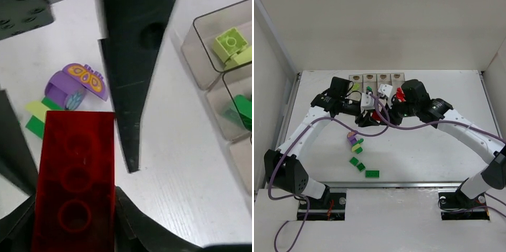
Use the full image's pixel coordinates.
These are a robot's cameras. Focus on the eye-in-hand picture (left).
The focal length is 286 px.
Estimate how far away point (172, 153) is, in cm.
38.0
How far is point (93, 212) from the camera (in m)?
0.12
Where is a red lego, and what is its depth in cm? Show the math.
Pixel: (76, 191)
Edges: (37, 183), (113, 187)
Span in the image = sqrt((113 - 37)^2 + (187 - 183)^2) = 76 px
Real span: about 3.2 cm
Distance = focal length * real span / span in the image = 286 * 3.2 / 76 = 12.0 cm
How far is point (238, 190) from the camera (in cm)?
36.8
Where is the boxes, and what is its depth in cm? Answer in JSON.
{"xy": [195, 47], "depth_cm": 36.4}
